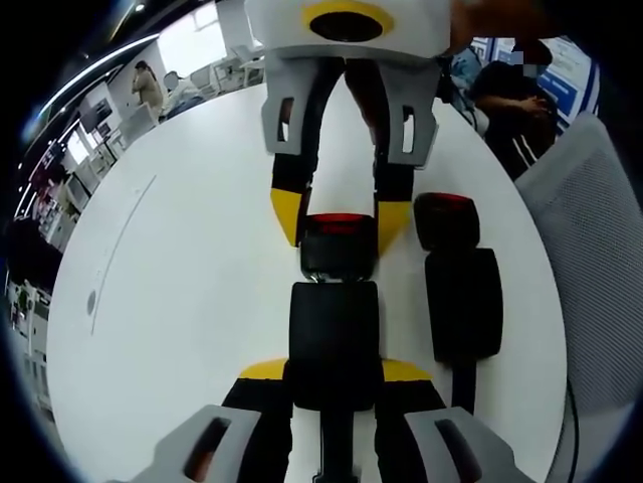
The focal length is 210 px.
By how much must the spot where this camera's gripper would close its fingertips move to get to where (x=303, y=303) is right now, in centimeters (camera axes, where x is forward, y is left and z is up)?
(0.2, 1.8, 3.3)

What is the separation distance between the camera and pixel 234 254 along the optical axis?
0.173 meters

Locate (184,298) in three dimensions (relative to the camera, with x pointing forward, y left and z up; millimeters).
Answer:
(156, 131, -36)

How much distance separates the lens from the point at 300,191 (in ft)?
0.438

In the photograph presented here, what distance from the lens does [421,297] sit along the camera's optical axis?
14.5 centimetres

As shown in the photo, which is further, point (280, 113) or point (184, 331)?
point (184, 331)

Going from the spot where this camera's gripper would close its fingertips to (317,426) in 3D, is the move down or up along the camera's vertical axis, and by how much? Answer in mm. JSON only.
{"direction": "down", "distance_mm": 52}

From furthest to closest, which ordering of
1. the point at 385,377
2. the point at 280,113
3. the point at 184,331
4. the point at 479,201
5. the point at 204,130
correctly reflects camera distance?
the point at 204,130 > the point at 479,201 > the point at 184,331 > the point at 280,113 > the point at 385,377

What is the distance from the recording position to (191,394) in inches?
4.59

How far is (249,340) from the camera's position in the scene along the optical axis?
0.138 m

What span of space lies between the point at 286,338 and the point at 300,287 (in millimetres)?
44

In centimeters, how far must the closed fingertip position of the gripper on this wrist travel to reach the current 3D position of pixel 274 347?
4.7

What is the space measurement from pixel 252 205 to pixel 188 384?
0.579 ft

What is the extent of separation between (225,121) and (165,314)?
0.375 m

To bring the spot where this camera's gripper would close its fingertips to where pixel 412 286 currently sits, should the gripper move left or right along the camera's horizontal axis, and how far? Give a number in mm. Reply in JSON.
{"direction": "right", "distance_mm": 57}

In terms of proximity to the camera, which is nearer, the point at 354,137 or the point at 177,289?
the point at 177,289

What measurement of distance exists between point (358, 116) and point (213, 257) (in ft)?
0.934

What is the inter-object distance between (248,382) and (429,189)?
0.218 meters

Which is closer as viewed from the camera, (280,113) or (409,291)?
(280,113)

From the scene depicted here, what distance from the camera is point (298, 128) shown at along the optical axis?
109 mm

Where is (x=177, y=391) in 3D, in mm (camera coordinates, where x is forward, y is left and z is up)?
(117, 128, -112)

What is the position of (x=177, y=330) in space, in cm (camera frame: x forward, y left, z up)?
(14.2, 13.3, -6.3)

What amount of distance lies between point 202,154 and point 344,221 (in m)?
0.283

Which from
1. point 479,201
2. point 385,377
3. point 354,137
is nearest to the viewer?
point 385,377

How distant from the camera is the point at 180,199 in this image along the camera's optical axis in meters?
0.219

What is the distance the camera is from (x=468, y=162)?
21.6 centimetres

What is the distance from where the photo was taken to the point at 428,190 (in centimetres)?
19.3
